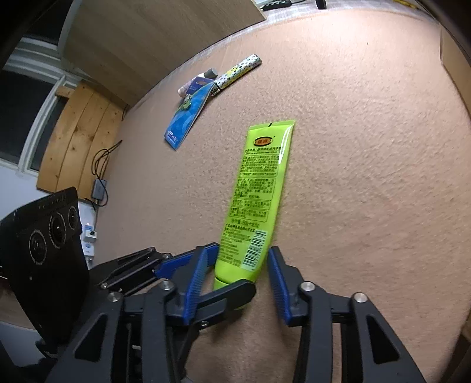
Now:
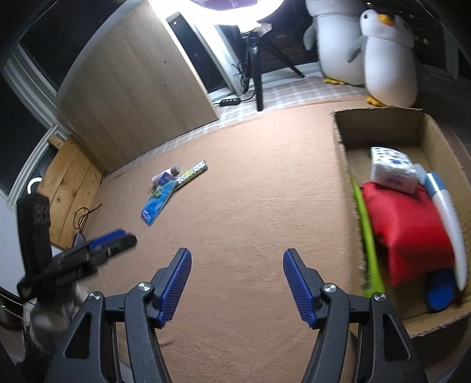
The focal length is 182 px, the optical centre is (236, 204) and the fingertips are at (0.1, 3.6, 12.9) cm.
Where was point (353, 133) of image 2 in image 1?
out of view
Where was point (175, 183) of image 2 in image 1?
[213, 86]
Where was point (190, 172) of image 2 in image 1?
[235, 69]
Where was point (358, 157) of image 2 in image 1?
out of view
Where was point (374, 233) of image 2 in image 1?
out of view
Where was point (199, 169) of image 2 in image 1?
[249, 64]
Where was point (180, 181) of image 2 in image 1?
[219, 82]
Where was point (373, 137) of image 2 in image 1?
out of view
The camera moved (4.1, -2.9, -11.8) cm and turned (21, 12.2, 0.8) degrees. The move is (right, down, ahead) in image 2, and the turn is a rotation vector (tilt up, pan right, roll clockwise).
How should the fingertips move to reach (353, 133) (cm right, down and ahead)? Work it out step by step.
Match in image 1: out of view, so can't triangulate
Depth ≈ 21.1 cm
Right of the camera ≈ 17.2 cm
Down from the camera ≈ -10.4 cm
Offset = (right, down, depth) − fingertips = (17.2, -10.4, 21.1) − (0.1, 3.6, 12.9) = (17.1, -14.0, 8.2) cm
Between the fingers? no
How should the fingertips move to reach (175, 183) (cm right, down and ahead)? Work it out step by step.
Match in image 1: (213, 86)
Lens distortion: too large to triangulate
Depth ≈ 34.9 cm
Right of the camera ≈ -12.1 cm
Down from the camera ≈ -4.2 cm
Offset = (right, down, depth) − fingertips = (-12.1, -4.2, 34.9) − (0.1, 3.6, 12.9) = (-12.2, -7.8, 22.0) cm
Between the fingers? no
